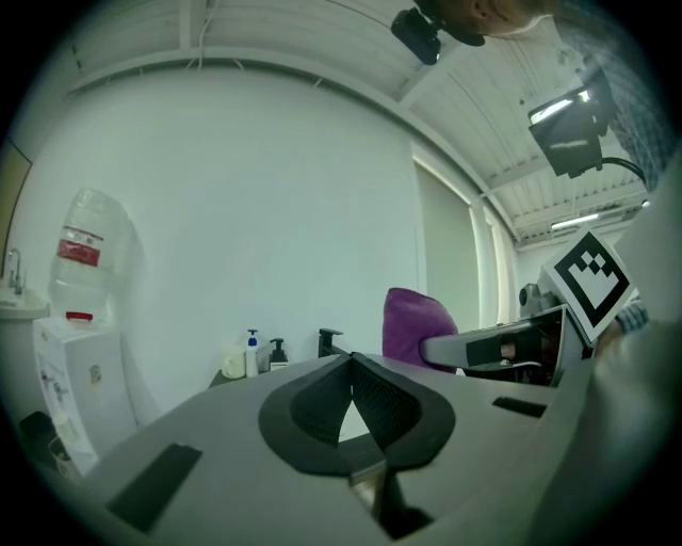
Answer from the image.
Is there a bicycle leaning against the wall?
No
Could you estimate how far the small black pump soap dispenser @ x=277, y=354 is from the camera?
approx. 57.3 centimeters
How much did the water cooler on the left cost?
Can't tell from the photo
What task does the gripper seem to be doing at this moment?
Unclear; it isn't visibly holding anything
